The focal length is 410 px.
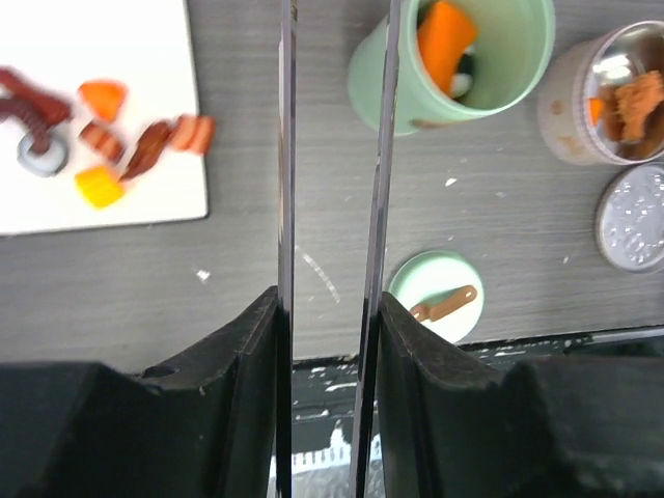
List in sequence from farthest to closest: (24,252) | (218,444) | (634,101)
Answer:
(634,101) → (24,252) → (218,444)

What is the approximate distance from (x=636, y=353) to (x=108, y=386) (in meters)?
0.656

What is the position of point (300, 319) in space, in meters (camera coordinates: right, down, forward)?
(-0.034, 0.073, 0.438)

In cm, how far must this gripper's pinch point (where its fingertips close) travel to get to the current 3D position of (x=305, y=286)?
28.5

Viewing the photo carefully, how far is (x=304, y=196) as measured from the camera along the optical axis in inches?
16.31

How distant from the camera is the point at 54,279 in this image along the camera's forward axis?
38.0cm

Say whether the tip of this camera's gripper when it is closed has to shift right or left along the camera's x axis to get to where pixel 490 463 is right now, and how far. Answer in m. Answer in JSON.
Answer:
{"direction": "right", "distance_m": 0.021}

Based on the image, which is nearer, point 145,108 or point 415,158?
point 145,108

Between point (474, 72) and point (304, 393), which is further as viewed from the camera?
point (304, 393)

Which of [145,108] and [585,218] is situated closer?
[145,108]

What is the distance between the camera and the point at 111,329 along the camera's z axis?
399 millimetres

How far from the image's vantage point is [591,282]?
1.667 feet

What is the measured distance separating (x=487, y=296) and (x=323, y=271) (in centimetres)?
20.1

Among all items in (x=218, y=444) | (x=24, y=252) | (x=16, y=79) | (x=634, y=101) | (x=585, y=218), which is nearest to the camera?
(x=218, y=444)

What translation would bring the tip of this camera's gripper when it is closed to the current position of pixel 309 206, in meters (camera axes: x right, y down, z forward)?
(-0.021, -0.062, 0.268)

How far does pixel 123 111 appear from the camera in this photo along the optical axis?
35.4 centimetres

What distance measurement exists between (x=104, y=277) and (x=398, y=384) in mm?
382

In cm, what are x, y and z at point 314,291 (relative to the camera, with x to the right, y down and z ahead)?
(-1.9, 4.3, 43.5)

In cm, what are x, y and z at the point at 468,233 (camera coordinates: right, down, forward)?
(15.4, -1.9, 46.0)

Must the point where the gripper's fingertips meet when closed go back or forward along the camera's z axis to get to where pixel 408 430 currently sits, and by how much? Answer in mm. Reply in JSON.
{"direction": "back", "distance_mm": 72}

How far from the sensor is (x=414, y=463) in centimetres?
7.3

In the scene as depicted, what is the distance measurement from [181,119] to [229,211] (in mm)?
94

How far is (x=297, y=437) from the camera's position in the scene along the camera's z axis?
0.458 m

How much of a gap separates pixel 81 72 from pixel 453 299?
1.344 feet

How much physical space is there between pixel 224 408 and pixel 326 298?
14.75 inches

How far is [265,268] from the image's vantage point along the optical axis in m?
0.420

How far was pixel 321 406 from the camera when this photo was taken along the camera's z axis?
1.509 ft
